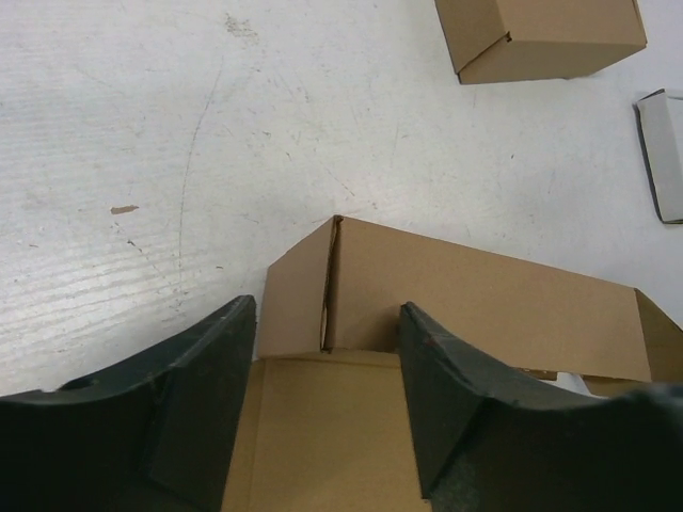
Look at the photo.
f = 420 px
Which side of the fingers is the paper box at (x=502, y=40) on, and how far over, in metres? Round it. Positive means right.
+0.11
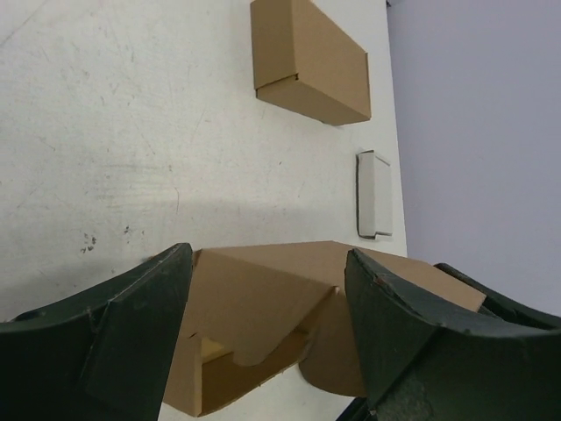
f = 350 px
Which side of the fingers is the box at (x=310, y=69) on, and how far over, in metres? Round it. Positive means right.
+0.03
